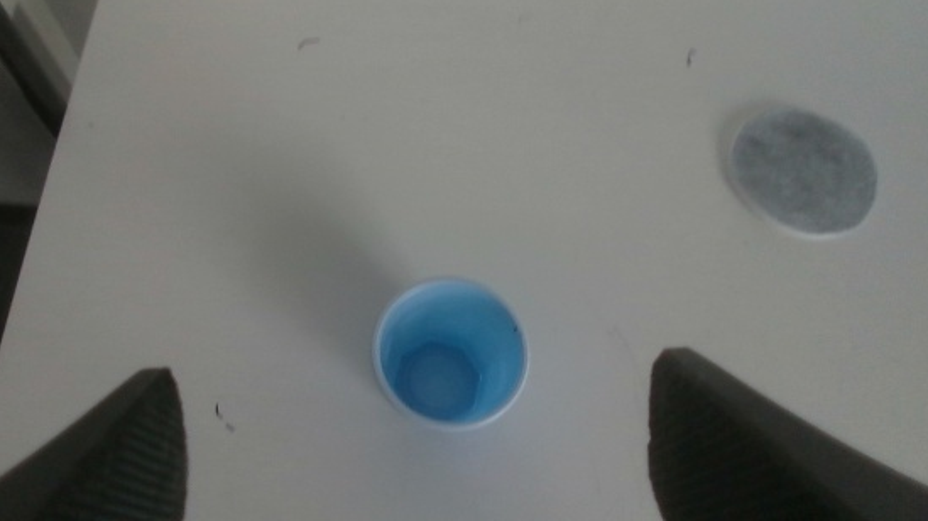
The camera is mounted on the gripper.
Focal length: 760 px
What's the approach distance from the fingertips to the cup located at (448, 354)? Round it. Looks like 26 cm.
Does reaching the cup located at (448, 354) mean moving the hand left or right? Right, no doubt.
